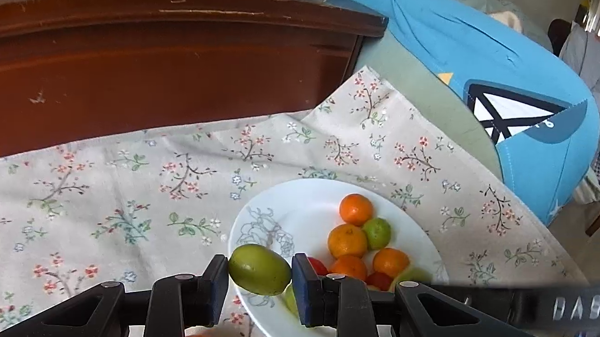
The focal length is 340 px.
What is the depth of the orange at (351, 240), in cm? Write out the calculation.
Actual size ~ 3.3 cm
Opposite edges: (327, 241), (366, 240)
Size in the image = sqrt((366 - 327)**2 + (241 - 240)**2) = 39 px
Distance = focal length * actual size / size in the image = 340 * 3.3 / 39 = 28.8 cm
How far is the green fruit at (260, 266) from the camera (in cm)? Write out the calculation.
Actual size ~ 2.1 cm
Opposite edges: (249, 291), (269, 249)
Size in the image = sqrt((269 - 249)**2 + (291 - 249)**2) = 47 px
Distance = focal length * actual size / size in the image = 340 * 2.1 / 47 = 15.2 cm
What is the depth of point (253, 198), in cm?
30.4
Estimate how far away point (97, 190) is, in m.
0.282
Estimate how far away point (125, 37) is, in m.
0.261
